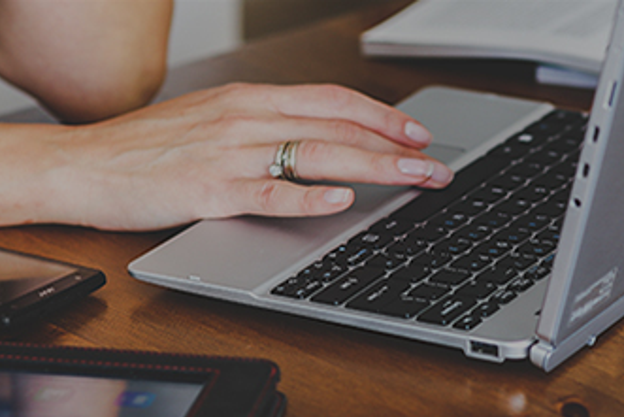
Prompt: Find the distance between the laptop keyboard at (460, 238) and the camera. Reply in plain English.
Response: The distance from the camera to the laptop keyboard at (460, 238) is 0.567 m.

